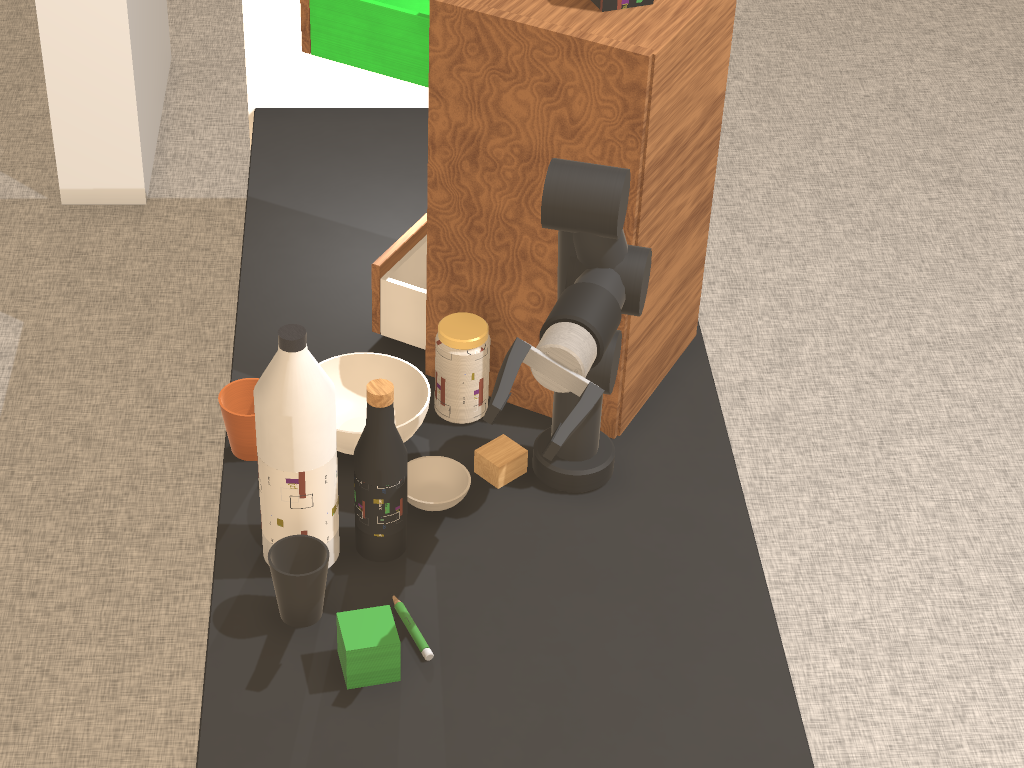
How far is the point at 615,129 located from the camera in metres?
2.047

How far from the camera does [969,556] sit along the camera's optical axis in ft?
10.338

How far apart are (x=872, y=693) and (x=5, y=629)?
1.386 m

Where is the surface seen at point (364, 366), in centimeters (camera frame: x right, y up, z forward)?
(-18.7, 2.2, 231.5)

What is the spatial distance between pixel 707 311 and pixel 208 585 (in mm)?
1233

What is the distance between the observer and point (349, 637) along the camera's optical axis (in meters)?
1.923

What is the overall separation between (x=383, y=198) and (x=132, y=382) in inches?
36.67

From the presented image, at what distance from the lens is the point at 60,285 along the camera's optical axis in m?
3.702

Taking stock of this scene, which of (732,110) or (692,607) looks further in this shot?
(732,110)

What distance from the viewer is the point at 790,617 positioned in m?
3.015

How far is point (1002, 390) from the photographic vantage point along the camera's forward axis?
11.605 feet

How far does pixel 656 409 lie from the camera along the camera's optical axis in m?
2.350

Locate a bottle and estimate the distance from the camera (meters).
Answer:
(380,479), 2.026 meters

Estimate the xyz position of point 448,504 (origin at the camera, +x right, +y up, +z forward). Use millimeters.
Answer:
(-75, -142, 2148)

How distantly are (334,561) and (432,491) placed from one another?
0.166 metres

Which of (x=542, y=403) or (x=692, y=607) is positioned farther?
(x=542, y=403)

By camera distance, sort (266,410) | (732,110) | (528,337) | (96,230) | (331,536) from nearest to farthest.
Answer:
(266,410) < (331,536) < (528,337) < (96,230) < (732,110)

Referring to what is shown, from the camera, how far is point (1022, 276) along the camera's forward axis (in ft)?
12.671
